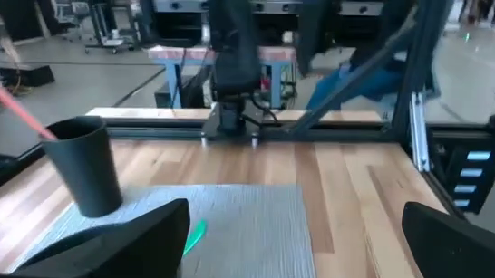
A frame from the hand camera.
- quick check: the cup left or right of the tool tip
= left
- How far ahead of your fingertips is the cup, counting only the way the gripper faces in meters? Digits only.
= 0.265
